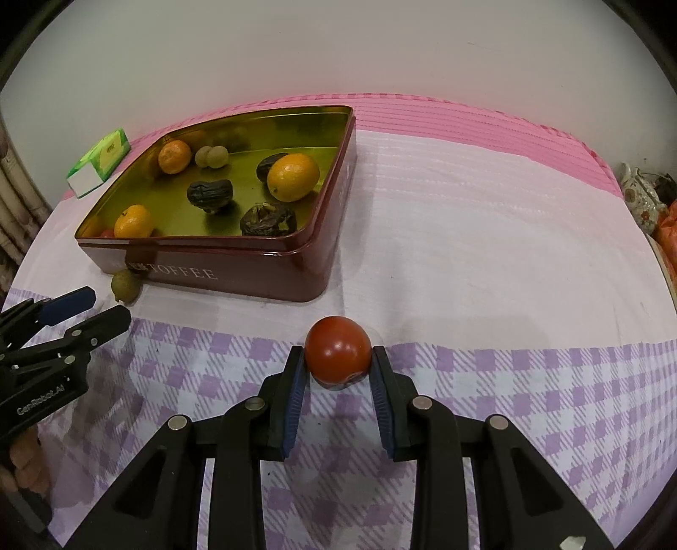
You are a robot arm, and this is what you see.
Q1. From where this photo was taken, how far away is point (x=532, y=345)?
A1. 123 mm

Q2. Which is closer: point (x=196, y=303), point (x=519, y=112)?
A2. point (x=196, y=303)

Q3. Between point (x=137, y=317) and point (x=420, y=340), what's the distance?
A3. 193 mm

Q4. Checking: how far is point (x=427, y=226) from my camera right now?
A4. 175 mm

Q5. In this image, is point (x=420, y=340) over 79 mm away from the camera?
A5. yep

